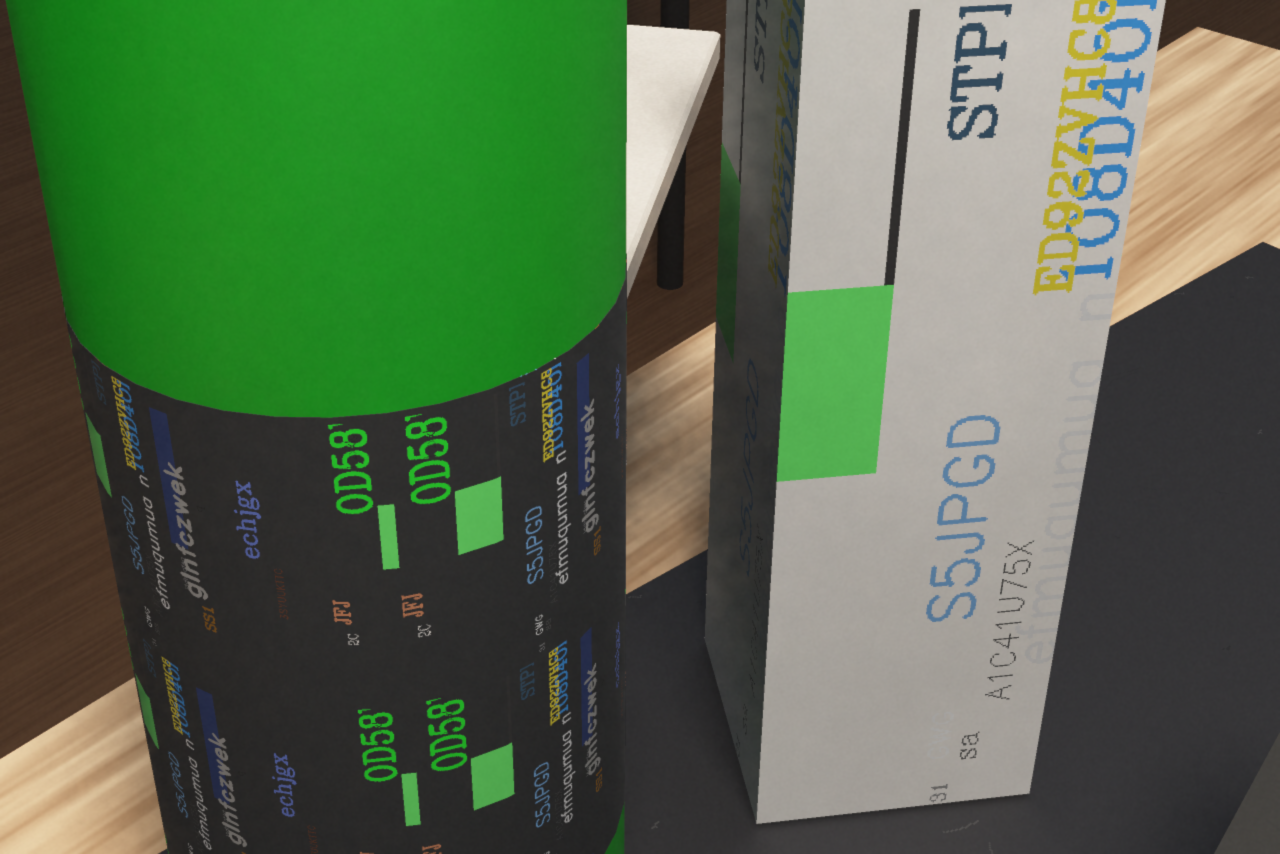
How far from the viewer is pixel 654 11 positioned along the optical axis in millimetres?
2611

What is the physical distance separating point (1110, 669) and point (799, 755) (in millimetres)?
96

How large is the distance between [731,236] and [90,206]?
15.7 centimetres

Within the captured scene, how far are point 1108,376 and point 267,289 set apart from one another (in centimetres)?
36.2

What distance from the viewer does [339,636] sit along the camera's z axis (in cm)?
28.5

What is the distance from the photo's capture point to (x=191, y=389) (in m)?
0.264

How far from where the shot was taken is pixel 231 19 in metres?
0.230

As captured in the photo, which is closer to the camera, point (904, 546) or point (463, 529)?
point (463, 529)

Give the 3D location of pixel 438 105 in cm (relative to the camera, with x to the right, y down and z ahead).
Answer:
(-2.6, -4.1, 24.1)

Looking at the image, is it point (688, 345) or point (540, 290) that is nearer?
point (540, 290)

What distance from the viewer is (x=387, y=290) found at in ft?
0.830

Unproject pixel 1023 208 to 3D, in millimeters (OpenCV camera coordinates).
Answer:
(67, -38, 332)

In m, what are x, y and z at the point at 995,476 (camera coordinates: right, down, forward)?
(0.069, 0.010, 0.365)

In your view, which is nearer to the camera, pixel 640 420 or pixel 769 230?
pixel 769 230

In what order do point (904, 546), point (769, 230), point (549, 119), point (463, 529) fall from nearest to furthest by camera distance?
point (549, 119), point (463, 529), point (769, 230), point (904, 546)

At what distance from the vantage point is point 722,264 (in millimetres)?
395

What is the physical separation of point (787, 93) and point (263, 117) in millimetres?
113

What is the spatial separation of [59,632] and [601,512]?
130.9 cm

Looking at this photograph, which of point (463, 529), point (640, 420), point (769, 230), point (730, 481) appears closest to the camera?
point (463, 529)

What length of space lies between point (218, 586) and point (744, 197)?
136mm

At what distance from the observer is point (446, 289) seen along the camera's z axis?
0.256m

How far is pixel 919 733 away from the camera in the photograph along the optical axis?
1.317 ft

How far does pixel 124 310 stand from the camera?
262 mm
